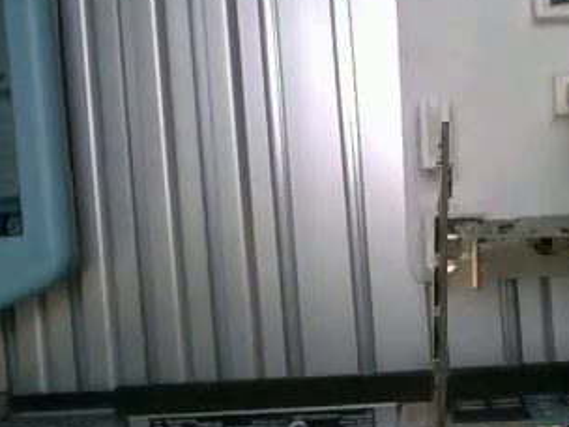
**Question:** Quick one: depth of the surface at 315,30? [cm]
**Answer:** 40.0

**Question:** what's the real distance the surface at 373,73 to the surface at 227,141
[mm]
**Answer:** 87

